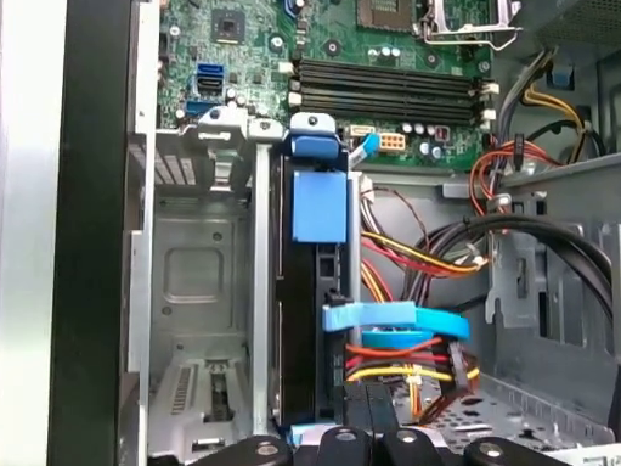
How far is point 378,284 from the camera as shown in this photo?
0.271 metres

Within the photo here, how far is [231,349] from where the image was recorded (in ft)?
1.048

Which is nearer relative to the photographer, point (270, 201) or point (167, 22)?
point (270, 201)

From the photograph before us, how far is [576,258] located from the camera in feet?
0.827

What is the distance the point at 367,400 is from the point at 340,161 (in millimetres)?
88

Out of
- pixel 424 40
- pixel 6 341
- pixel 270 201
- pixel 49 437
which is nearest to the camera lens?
pixel 49 437

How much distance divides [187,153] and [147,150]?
49 mm

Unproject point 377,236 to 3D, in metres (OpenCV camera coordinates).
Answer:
(0.038, 0.002, 0.274)

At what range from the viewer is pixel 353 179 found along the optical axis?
0.183 m

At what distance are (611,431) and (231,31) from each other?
0.306m

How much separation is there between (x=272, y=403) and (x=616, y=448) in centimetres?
13.9

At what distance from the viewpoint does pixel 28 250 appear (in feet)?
0.995

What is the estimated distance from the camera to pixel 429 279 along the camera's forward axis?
28.7 centimetres

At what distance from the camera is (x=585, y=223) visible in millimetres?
262

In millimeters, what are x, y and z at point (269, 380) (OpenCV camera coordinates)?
(-15, 53, 177)

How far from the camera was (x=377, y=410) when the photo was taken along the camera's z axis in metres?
0.134

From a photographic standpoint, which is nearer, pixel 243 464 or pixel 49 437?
pixel 243 464
